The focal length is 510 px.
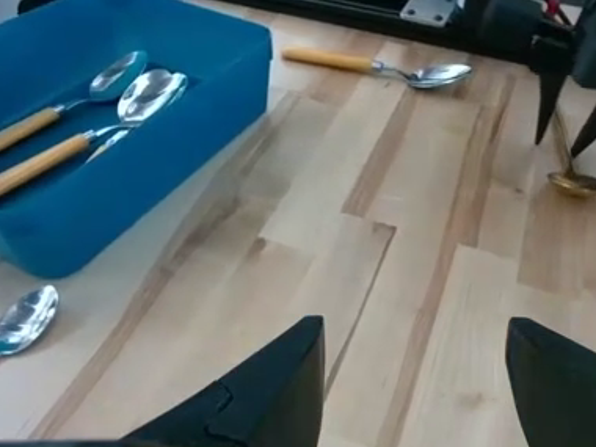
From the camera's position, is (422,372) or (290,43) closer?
(422,372)

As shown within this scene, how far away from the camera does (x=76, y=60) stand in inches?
19.34

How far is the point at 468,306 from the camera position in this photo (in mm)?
305

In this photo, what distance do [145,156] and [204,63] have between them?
0.162 meters

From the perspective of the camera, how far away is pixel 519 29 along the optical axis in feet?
1.167

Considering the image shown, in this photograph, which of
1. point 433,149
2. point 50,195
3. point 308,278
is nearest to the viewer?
point 50,195

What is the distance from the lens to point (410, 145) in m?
0.423

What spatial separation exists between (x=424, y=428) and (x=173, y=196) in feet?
0.787

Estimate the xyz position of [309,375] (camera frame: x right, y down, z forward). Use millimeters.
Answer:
(2, 26, 86)

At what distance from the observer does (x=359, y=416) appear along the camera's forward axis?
261mm

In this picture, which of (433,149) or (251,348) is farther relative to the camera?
(433,149)

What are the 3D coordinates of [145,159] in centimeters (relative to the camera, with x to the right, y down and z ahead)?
(-9.8, -4.1, 35.1)

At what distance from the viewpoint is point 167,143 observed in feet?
1.188

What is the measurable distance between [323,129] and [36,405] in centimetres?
28.5

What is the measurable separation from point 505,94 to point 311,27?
228 mm

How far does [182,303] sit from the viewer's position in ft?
1.047

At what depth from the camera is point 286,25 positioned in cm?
57.6

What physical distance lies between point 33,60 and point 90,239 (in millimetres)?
210

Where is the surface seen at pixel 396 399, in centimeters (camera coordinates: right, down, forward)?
(5.3, 9.5, 26.6)

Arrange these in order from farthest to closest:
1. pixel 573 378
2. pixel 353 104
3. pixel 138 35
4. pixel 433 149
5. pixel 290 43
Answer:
pixel 290 43, pixel 138 35, pixel 353 104, pixel 433 149, pixel 573 378

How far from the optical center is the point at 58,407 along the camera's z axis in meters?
0.276

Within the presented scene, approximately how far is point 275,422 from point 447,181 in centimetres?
34.8

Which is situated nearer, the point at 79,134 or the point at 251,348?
the point at 251,348
